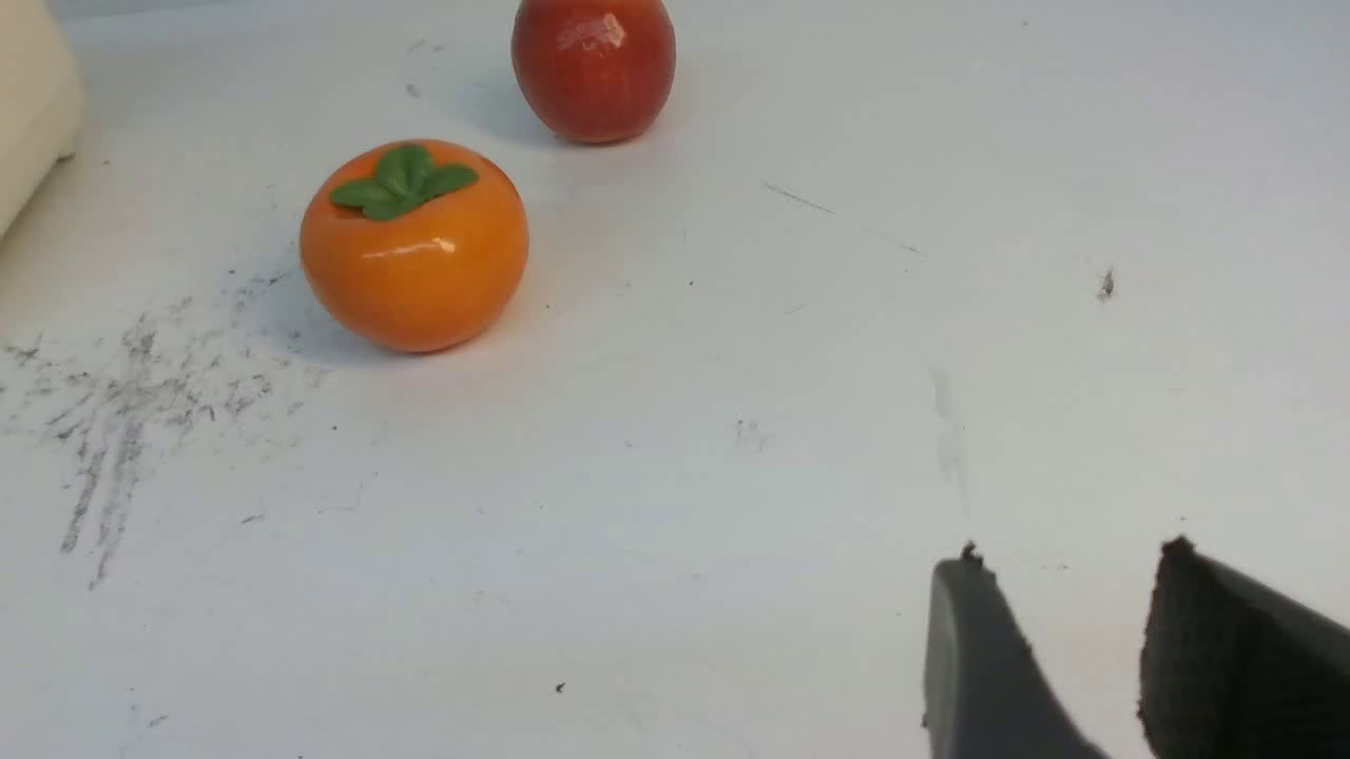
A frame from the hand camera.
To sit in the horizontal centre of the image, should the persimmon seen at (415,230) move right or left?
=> right
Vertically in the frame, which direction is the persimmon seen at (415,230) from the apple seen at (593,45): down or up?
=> down
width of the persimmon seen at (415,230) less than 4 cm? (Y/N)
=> N
